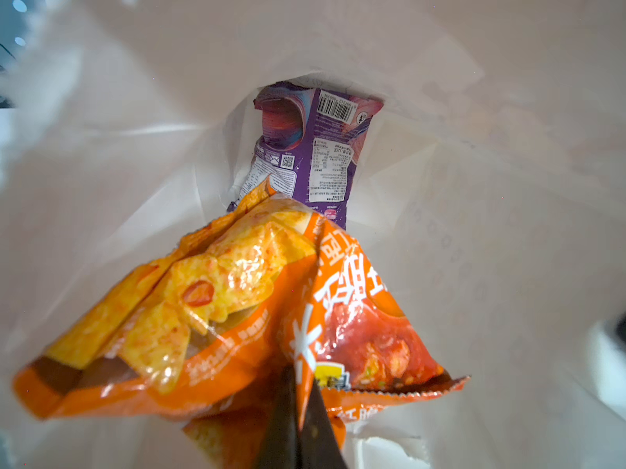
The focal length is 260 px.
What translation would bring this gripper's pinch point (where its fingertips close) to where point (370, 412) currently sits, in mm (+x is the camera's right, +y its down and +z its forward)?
(28, 13, 5)

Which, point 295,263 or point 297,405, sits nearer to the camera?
point 297,405

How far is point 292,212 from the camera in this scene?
11.2cm

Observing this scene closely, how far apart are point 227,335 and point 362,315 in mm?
51

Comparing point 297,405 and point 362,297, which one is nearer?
point 297,405

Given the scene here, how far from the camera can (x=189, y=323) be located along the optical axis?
8.3 centimetres

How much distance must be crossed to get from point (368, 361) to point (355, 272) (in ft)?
0.101

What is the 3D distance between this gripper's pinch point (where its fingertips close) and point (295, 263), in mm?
39

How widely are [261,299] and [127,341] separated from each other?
0.136 feet

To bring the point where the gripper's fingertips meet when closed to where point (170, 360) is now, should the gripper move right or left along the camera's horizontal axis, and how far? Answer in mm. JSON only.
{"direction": "left", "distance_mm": 37}

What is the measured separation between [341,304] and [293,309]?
1.9 centimetres

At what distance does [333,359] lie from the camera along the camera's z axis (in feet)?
0.318

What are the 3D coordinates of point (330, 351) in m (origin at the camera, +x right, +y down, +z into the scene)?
(0.006, 0.040, 0.098)

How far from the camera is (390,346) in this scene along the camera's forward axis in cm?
10.5

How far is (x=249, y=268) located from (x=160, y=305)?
31mm

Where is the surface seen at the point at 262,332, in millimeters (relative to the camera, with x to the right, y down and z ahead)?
(-18, 31, 90)

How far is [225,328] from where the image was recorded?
3.37 inches

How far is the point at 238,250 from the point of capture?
0.310ft

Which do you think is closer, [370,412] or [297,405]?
[297,405]

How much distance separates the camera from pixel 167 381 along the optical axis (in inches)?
3.03

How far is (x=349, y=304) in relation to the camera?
0.337 ft

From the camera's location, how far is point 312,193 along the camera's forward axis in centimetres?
29.2

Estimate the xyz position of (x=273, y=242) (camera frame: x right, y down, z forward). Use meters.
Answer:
(-0.015, 0.003, 0.100)

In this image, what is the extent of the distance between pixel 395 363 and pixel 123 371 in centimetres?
9.1
